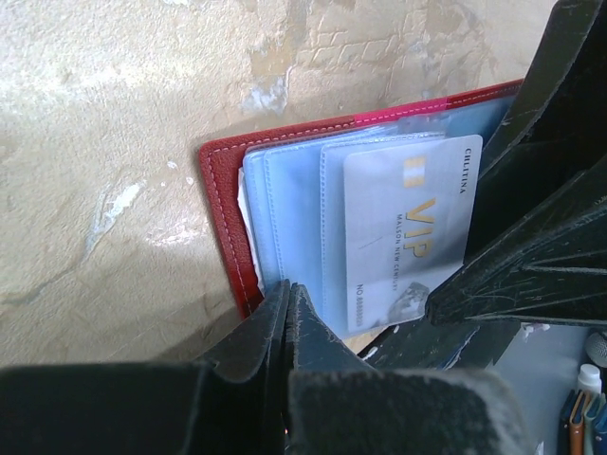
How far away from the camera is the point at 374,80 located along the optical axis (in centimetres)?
17.7

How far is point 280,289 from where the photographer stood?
135 millimetres

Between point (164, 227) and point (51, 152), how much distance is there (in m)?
0.037

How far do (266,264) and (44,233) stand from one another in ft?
0.234

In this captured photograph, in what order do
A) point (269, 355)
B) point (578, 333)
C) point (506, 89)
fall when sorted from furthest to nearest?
point (578, 333), point (506, 89), point (269, 355)

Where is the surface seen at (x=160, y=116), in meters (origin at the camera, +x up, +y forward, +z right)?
(0.035, 0.114, -0.046)

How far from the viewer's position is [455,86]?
0.230 meters

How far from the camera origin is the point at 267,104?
0.139 meters

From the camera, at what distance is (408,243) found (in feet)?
0.506

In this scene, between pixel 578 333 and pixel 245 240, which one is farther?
pixel 578 333

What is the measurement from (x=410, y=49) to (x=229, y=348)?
7.02 inches

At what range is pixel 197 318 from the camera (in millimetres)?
133

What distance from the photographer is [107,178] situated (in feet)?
0.349

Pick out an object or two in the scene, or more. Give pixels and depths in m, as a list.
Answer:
- silver-grey credit card (408,227): 0.150 m

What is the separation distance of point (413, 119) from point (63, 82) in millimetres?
117

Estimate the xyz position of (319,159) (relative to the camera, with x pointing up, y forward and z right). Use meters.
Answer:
(0.026, 0.137, 0.004)

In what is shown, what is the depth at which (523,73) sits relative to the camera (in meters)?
0.299
